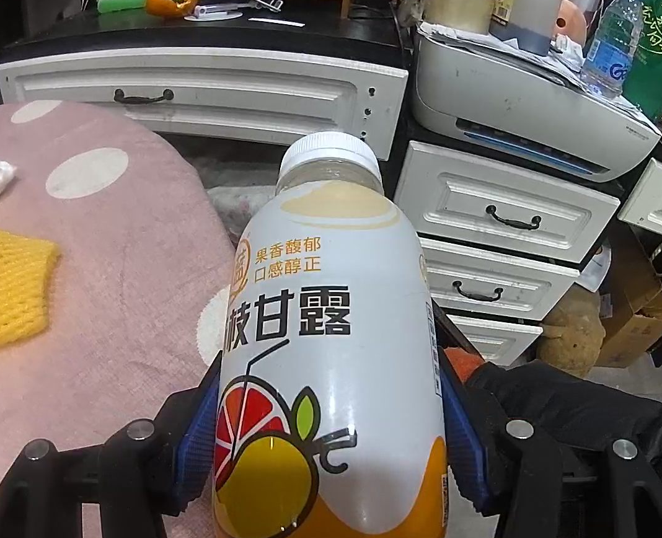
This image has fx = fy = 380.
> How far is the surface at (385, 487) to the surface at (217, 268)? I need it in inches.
~6.1in
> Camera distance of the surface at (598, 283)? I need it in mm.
~873mm
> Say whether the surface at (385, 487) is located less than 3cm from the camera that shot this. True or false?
false
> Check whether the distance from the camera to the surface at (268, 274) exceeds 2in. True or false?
true
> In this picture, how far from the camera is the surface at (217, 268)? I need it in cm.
~19.7cm
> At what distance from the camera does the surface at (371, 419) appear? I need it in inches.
~2.9in
